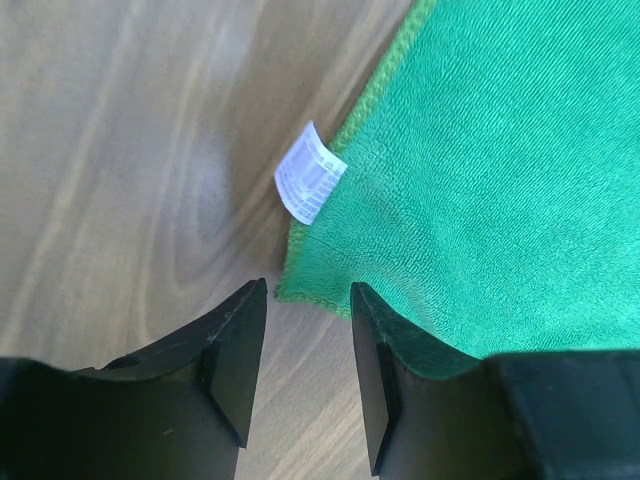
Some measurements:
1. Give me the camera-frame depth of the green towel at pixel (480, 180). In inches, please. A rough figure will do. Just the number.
6
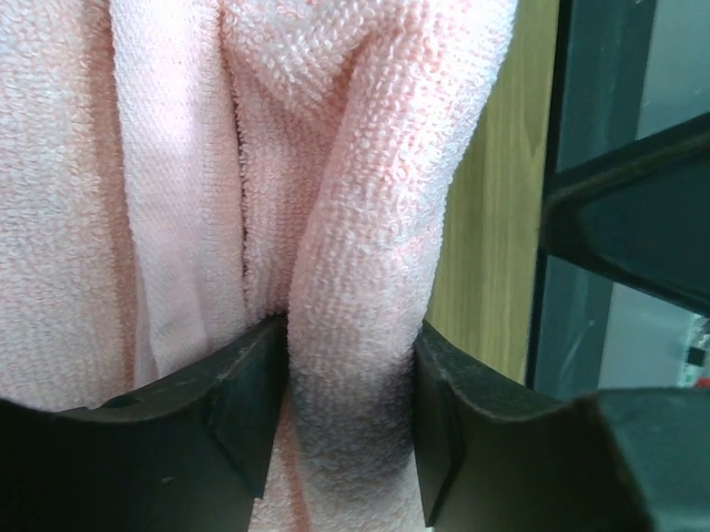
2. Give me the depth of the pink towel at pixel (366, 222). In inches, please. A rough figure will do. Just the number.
4
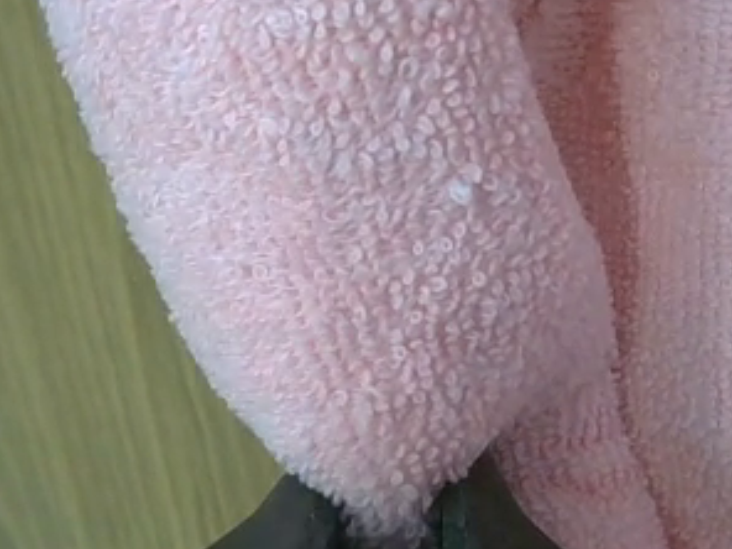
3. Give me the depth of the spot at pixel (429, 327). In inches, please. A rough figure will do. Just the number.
5
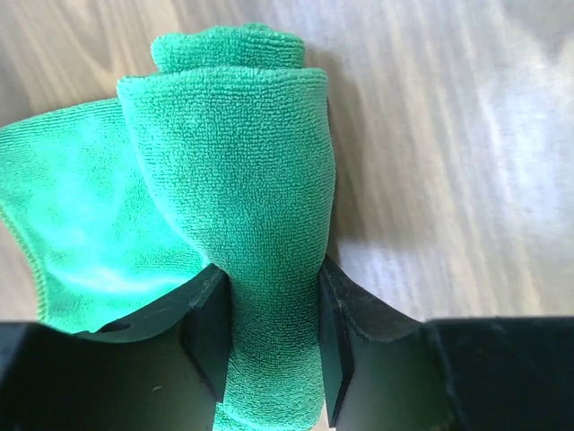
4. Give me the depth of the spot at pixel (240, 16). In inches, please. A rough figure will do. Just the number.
5
